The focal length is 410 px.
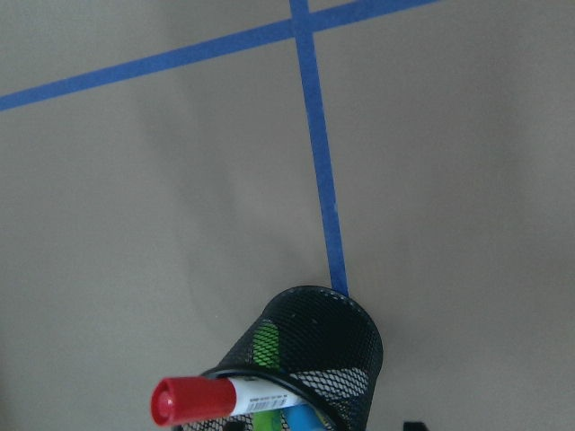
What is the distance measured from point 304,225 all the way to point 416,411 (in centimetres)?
13.5

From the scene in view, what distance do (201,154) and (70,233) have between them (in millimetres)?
133

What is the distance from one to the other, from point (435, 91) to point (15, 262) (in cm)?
34.4

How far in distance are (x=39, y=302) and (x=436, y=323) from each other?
311 mm

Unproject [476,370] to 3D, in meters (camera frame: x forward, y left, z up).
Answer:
(0.238, -0.109, -0.090)

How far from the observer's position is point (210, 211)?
0.270 metres

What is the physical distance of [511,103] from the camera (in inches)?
7.90

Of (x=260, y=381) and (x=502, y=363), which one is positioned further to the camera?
(x=502, y=363)

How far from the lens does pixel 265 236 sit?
0.857ft

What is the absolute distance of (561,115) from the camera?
19.5 cm

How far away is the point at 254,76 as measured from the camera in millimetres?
239

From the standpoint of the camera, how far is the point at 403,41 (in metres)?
0.210

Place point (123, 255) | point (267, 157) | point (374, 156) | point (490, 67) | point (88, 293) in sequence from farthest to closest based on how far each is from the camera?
point (88, 293) > point (123, 255) > point (267, 157) > point (374, 156) > point (490, 67)

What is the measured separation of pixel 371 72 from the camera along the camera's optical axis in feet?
0.716

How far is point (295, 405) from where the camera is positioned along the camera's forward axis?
17.9cm

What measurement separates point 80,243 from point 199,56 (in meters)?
0.170

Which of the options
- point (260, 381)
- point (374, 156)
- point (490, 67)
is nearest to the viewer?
point (260, 381)

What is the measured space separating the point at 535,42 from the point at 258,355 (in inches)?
7.61

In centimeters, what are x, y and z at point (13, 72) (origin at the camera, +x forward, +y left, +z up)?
(29.6, 19.6, 10.2)

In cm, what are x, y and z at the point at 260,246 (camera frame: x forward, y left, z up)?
(26.4, 1.8, -2.1)

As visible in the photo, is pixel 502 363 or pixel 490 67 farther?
pixel 502 363

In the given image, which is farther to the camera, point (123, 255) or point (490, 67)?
point (123, 255)

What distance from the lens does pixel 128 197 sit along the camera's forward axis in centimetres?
28.9
